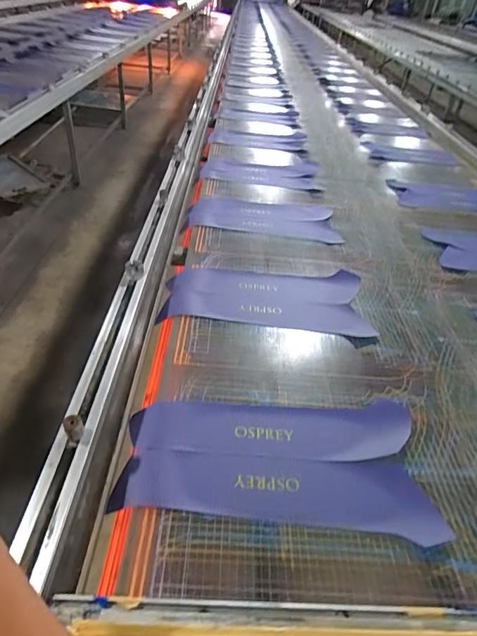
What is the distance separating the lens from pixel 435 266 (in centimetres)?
109.3

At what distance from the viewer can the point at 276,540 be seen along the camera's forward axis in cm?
52.1

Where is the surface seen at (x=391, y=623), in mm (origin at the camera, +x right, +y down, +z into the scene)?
(167, 334, 443)

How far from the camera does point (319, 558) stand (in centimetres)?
50.9

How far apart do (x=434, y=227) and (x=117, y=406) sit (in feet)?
3.688

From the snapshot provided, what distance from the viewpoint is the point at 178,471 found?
1.905 feet

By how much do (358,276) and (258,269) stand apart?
24.8 centimetres

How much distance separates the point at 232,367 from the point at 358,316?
33.1cm

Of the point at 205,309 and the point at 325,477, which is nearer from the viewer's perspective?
the point at 325,477

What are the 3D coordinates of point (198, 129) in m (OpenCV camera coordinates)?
(-0.192, -0.896, 1.921)

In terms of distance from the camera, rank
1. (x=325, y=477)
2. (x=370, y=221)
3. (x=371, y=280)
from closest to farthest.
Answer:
(x=325, y=477), (x=371, y=280), (x=370, y=221)

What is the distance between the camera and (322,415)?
67.8 cm

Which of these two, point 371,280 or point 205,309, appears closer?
point 205,309

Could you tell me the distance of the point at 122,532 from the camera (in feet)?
1.682

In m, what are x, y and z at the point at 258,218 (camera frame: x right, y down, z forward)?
(0.061, -0.301, 1.224)

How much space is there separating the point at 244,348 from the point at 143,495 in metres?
0.327

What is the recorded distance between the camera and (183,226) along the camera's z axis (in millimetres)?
1186

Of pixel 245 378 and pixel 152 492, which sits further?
pixel 245 378

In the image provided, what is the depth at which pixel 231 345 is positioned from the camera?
0.790 meters

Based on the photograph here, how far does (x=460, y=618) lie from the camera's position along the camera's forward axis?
1.481ft

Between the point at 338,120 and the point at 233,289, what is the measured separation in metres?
1.969

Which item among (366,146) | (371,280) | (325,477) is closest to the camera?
(325,477)

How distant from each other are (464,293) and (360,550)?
2.392ft
